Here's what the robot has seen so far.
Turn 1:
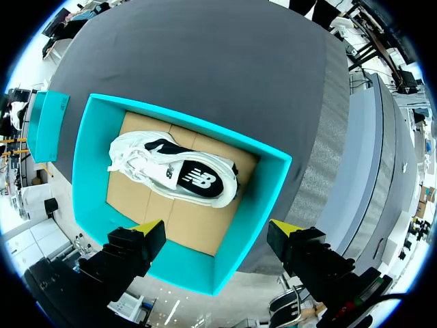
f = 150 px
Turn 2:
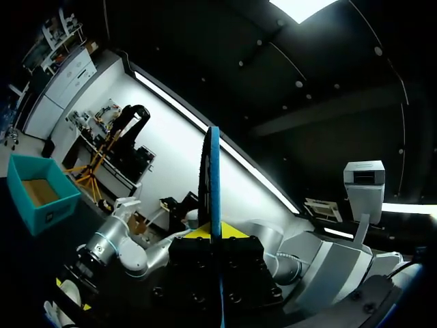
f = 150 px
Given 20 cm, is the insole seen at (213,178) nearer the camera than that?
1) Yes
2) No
1
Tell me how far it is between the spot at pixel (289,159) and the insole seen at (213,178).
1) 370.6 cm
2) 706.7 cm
1
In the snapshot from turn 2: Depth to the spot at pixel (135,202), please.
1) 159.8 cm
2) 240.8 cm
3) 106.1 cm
2
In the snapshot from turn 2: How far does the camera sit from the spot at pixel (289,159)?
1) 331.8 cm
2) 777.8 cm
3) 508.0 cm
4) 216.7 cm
1
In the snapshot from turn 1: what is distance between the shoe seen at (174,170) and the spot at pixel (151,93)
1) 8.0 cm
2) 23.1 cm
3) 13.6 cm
2
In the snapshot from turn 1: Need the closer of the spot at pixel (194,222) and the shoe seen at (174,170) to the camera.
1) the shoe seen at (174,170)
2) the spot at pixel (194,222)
1
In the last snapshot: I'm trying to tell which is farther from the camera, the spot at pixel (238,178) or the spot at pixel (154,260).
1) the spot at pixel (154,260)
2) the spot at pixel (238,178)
2
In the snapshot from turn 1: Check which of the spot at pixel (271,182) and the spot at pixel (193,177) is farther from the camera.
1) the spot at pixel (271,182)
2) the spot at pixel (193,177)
2
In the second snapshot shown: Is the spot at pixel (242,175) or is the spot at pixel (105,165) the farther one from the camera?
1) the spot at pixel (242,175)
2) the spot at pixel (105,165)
1
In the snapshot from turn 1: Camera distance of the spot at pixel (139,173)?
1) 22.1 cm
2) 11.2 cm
1
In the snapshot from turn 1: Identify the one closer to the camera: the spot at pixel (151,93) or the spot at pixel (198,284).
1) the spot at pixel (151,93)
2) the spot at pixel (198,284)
2
